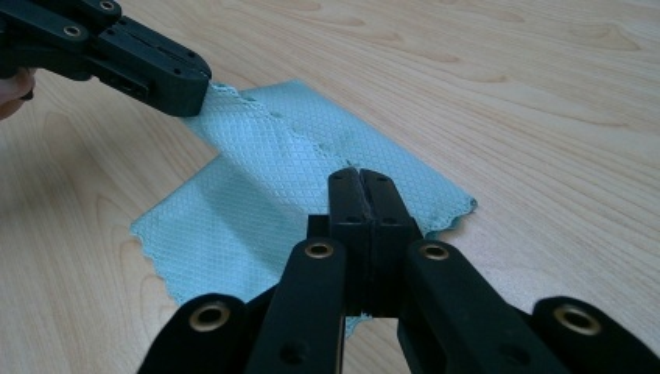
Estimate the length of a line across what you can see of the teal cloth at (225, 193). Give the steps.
Actual span ≈ 14.5 cm
Endpoints: (130, 228), (384, 136)
Span in pixels = √((384 - 130)² + (228 - 136)²) = 270 px
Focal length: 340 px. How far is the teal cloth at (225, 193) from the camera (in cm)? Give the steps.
Distance from the camera = focal length × actual span / span in pixels = 340 × 14.5 / 270 = 18.3 cm
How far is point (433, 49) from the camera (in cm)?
23.1
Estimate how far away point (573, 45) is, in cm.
20.8
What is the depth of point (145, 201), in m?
0.204
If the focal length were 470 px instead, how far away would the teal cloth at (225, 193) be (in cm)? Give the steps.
Distance from the camera = focal length × actual span / span in pixels = 470 × 14.5 / 270 = 25.2 cm
